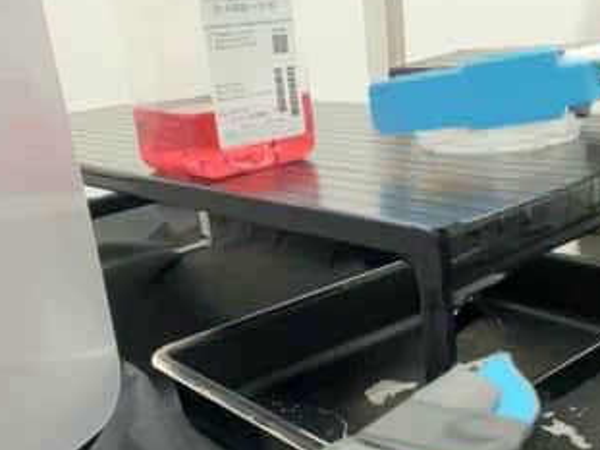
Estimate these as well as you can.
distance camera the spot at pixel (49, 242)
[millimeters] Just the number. 440
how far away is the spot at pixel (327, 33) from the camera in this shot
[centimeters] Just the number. 110.0
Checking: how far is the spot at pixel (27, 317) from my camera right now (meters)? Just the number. 0.429
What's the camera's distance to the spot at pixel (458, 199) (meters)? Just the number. 0.324
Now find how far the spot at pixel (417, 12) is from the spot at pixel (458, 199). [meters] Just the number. 0.719
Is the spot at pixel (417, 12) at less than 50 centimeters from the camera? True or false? False
